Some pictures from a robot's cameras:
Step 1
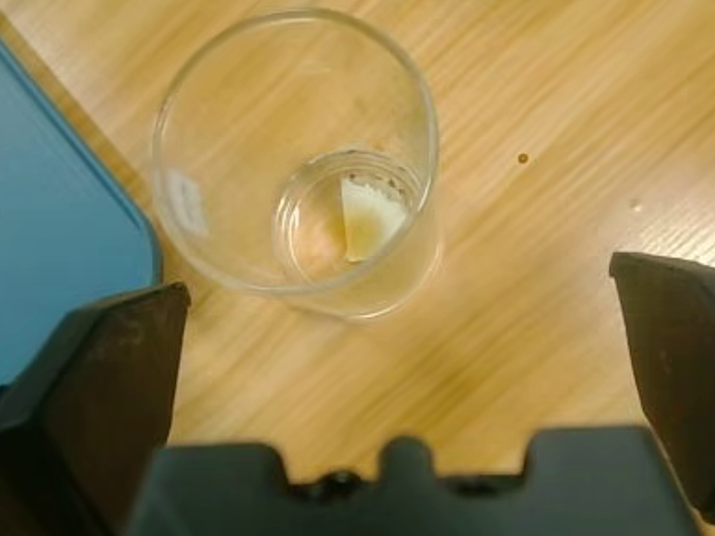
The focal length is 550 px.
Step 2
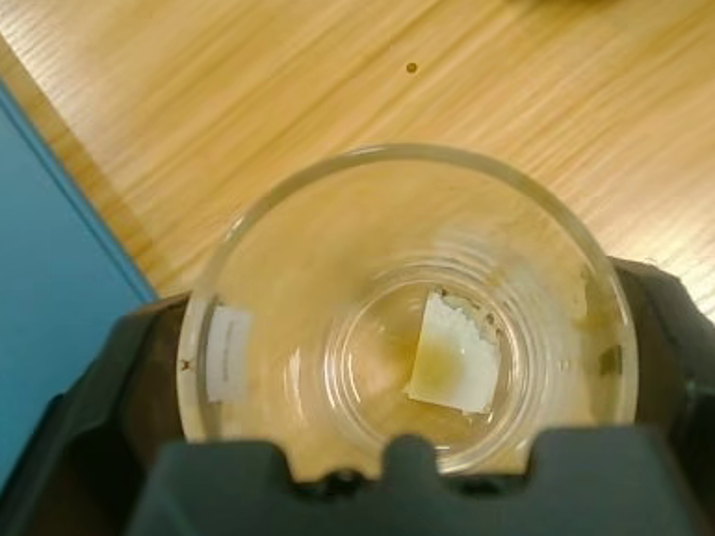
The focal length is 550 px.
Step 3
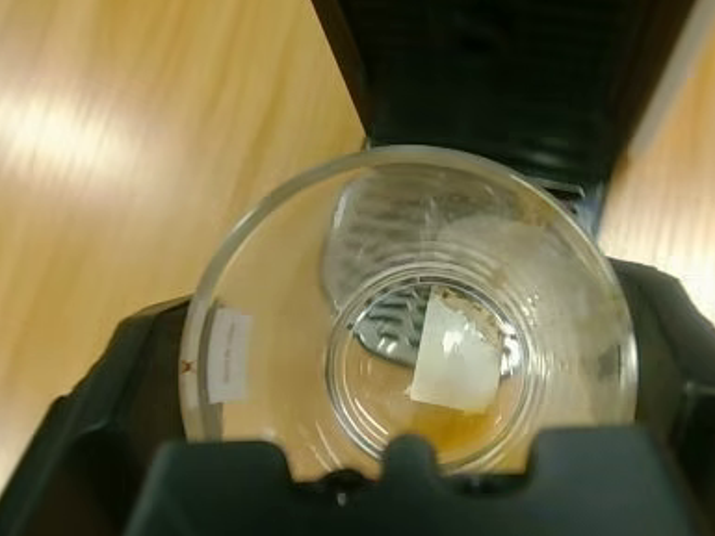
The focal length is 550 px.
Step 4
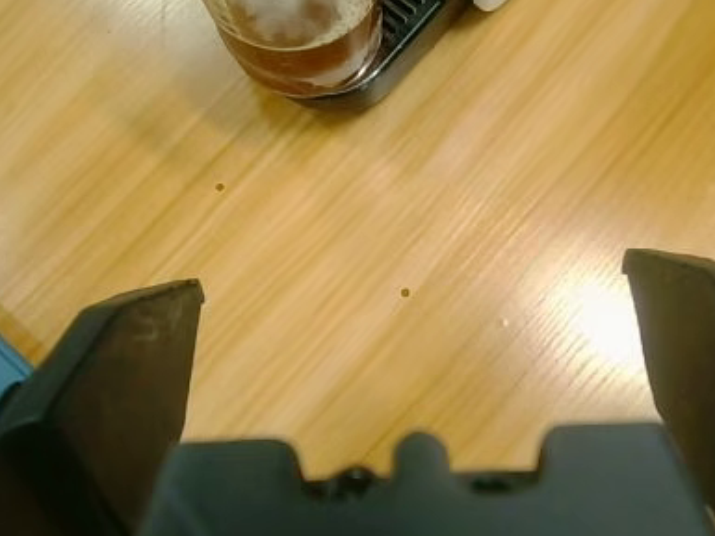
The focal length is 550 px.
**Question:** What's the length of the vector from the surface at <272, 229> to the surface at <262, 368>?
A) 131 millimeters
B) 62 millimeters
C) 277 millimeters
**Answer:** B

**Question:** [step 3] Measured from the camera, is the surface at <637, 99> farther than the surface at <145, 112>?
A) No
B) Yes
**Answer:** A

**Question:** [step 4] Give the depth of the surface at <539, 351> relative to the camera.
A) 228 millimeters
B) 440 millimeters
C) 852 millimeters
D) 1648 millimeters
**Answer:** A

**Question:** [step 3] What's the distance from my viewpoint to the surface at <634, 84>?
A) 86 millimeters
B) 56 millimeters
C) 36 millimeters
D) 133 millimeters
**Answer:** D

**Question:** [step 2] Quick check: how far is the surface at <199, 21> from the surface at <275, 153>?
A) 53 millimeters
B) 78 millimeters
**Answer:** A

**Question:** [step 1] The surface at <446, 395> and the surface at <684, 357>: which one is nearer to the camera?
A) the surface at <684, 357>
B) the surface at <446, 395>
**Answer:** A

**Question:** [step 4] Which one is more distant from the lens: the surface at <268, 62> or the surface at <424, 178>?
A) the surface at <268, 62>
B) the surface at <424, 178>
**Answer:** B

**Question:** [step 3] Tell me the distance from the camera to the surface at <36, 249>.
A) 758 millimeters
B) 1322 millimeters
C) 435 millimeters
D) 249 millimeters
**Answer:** D

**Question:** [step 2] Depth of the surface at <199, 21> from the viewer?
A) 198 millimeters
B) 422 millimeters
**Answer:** A

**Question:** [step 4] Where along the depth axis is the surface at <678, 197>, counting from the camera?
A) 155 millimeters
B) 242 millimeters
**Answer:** B

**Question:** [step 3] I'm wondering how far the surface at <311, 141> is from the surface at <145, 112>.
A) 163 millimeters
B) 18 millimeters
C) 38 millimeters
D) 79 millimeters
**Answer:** D

